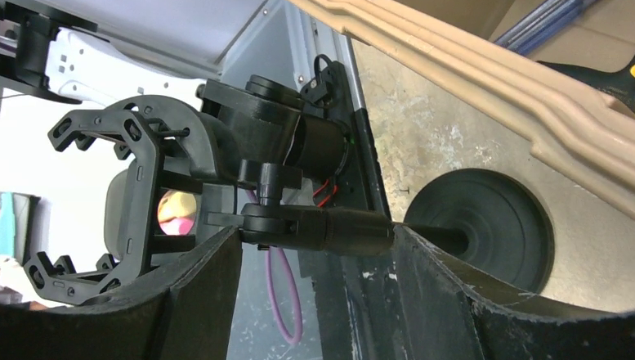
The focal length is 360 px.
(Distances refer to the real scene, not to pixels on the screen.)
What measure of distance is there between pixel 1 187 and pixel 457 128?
235.9 centimetres

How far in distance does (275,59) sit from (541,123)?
1.542ft

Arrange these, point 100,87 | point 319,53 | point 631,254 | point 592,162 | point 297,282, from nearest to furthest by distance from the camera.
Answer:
1. point 592,162
2. point 631,254
3. point 100,87
4. point 297,282
5. point 319,53

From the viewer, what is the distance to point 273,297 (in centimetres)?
42.7

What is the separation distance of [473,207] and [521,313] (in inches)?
7.94

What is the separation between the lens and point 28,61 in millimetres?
344

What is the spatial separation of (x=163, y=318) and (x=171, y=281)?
11 mm

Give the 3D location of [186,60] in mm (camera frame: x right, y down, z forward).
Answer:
(-222, -202, 610)

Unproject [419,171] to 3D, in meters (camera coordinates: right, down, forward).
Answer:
(0.088, -0.007, 0.305)

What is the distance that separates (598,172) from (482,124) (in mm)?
212

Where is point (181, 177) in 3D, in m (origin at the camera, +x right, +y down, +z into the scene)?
(-0.064, -0.001, 0.167)

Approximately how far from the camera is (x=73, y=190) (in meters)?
1.990

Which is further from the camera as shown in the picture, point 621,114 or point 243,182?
point 243,182

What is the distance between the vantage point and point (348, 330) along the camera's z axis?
1.091ft

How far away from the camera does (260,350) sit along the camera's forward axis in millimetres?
436

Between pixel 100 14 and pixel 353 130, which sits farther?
pixel 100 14

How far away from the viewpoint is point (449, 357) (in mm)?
88

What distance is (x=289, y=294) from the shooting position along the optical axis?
0.409m

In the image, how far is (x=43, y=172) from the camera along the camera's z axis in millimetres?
1957

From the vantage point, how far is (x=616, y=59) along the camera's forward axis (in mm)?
209

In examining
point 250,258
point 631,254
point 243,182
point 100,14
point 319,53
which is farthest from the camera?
point 100,14

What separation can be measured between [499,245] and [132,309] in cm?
23.0

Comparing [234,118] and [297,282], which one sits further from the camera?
[297,282]
